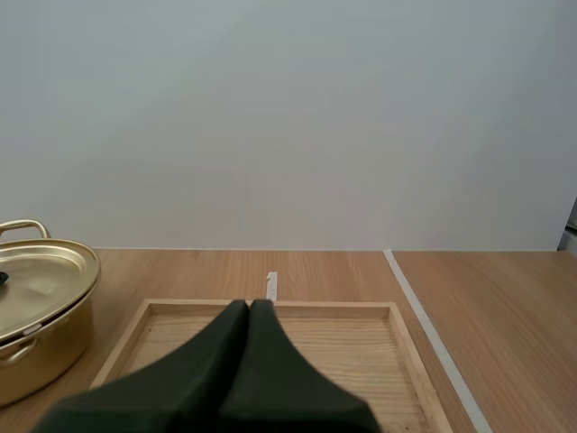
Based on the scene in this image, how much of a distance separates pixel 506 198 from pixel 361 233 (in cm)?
20.3

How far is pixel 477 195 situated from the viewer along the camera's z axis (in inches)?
18.75

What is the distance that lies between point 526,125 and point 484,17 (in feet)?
0.473

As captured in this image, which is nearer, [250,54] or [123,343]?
[123,343]

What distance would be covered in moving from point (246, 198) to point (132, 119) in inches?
6.70

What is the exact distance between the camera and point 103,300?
39.4 centimetres

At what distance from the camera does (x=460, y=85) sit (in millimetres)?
415

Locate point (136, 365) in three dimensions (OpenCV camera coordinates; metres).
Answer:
(-0.134, 0.127, 0.301)

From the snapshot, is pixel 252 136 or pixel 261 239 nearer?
pixel 252 136

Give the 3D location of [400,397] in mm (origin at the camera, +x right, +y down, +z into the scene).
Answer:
(86, 141, 275)

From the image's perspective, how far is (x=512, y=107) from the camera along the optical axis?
16.83 inches

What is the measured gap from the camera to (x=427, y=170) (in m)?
0.460

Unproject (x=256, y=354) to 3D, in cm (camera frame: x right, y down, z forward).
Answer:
(-0.8, 3.0, 7.8)

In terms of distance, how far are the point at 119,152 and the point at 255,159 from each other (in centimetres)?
17.3

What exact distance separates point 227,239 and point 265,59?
0.795 ft

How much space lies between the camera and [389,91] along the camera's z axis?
41.6 centimetres

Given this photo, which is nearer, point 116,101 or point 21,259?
point 21,259

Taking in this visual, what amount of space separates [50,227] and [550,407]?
0.602m

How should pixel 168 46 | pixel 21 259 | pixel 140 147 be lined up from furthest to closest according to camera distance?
pixel 140 147 → pixel 168 46 → pixel 21 259

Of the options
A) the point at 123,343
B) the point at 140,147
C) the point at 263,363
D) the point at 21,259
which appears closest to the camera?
the point at 263,363

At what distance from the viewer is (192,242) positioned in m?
0.501

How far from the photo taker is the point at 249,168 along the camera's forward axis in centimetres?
45.5

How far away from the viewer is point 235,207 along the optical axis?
47.9cm
